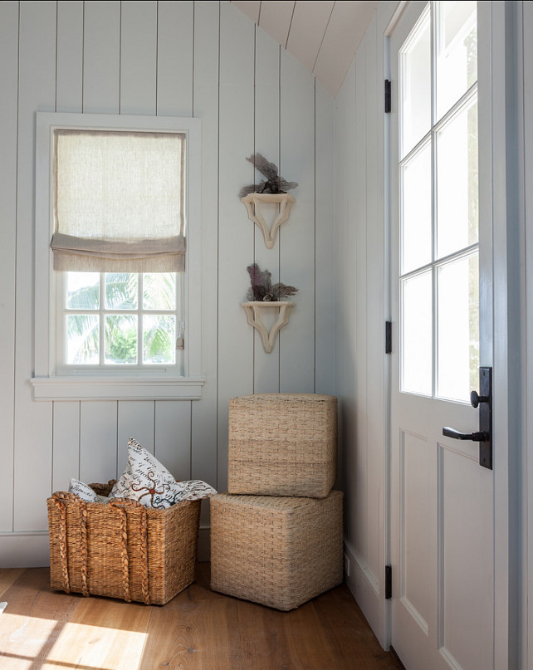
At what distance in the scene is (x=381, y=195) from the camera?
210cm

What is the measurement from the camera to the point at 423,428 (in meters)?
1.73

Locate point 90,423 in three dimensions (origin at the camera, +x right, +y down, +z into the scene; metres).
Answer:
(-0.89, 0.45, 2.87)

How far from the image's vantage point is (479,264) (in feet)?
4.40

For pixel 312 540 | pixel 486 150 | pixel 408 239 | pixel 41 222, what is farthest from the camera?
pixel 41 222

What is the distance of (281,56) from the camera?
9.77 feet

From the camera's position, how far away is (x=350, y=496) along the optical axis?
8.61 ft

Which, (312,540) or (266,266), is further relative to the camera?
(266,266)

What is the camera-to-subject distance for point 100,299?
115 inches

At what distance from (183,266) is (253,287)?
379 mm

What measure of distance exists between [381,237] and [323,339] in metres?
0.96

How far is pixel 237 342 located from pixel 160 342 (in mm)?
398

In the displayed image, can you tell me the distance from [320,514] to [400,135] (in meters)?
1.53

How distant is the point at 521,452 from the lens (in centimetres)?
118

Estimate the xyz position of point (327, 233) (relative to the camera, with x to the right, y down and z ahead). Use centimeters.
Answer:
(32, -53, 299)

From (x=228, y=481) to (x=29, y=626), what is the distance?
3.07 feet

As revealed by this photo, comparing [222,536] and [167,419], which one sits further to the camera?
[167,419]

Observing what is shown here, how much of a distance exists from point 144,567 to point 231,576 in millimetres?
364

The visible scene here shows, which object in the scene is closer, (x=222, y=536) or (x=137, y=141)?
(x=222, y=536)

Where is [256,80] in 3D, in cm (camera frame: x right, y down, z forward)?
(-5, -132, 297)

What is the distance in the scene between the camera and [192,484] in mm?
2588

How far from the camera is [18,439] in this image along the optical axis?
2.83 meters

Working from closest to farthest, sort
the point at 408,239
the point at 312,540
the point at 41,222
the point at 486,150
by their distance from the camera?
the point at 486,150 → the point at 408,239 → the point at 312,540 → the point at 41,222
